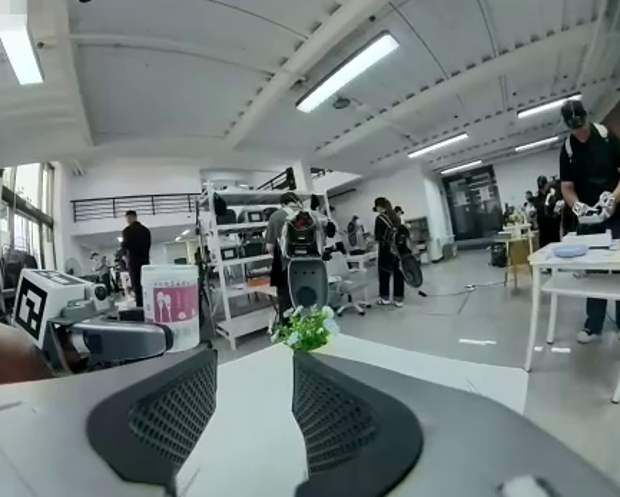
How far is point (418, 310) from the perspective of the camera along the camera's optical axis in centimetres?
284.0

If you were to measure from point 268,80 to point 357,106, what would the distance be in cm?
117.0

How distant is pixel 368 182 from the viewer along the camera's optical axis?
5.742 m

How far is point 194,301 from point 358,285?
3.106 metres

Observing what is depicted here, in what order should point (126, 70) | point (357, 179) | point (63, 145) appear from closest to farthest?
point (126, 70)
point (63, 145)
point (357, 179)

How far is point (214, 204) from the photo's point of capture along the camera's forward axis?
7.432 ft

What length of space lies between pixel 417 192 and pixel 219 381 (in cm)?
605.6

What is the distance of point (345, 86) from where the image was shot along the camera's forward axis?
2402mm

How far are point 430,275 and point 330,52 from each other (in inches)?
173.29

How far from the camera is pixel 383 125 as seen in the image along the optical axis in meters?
3.290

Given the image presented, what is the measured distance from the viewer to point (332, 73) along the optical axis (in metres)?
1.685

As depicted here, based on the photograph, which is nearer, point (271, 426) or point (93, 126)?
point (271, 426)

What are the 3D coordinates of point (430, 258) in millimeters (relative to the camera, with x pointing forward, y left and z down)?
(5749, -3259, 271)

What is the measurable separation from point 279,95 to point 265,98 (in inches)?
7.38

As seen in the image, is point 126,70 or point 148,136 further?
point 148,136

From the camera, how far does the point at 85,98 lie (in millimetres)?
1115

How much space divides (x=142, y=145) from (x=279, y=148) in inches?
90.59

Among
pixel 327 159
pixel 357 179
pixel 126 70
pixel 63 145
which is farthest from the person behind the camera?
pixel 357 179

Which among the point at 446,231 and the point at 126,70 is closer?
the point at 126,70

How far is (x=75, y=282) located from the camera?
152 millimetres

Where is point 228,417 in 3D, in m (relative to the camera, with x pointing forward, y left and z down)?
(0.373, 0.155, 0.369)

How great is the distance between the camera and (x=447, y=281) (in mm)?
3875

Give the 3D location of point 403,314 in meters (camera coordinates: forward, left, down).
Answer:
(2.795, -1.239, 0.849)
